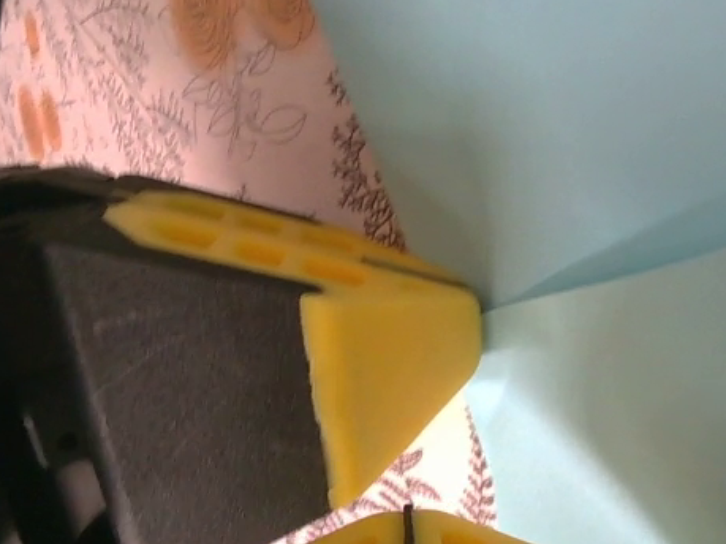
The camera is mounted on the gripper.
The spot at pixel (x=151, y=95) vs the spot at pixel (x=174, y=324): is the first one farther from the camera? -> yes
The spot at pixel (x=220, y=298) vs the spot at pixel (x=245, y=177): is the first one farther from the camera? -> no
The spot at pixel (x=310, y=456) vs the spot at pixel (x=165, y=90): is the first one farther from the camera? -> no
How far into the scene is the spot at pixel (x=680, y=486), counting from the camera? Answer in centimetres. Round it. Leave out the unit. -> 9
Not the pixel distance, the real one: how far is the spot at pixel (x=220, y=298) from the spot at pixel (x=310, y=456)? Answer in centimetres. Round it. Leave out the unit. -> 3
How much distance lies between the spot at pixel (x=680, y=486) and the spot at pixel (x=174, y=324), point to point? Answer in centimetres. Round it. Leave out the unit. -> 8
